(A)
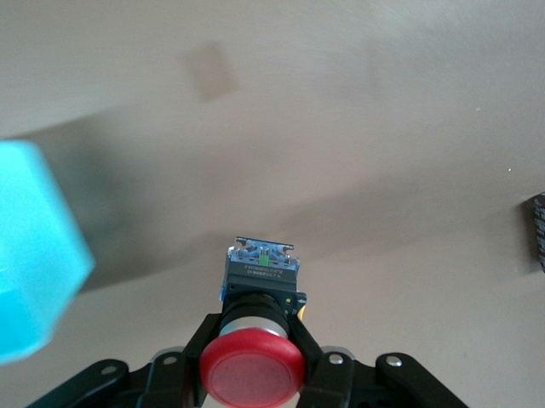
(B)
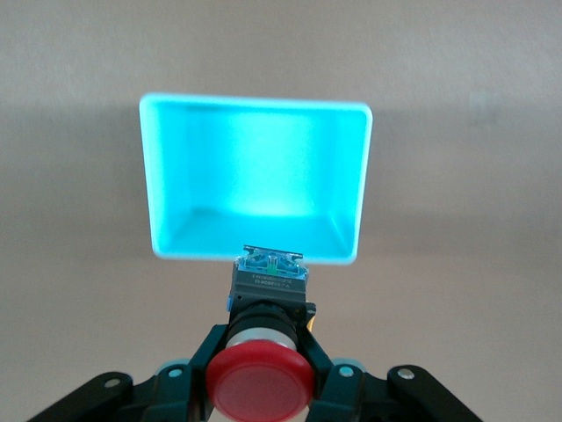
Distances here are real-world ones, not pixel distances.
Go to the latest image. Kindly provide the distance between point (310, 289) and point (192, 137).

176 mm.

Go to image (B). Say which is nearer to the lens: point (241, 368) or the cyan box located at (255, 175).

Point (241, 368).

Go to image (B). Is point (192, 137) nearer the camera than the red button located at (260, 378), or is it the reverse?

The red button located at (260, 378).

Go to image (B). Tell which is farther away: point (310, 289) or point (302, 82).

Point (310, 289).

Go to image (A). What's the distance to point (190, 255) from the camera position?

227 mm.

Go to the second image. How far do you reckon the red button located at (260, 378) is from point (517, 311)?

337 mm.

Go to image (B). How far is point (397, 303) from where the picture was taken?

336 mm.

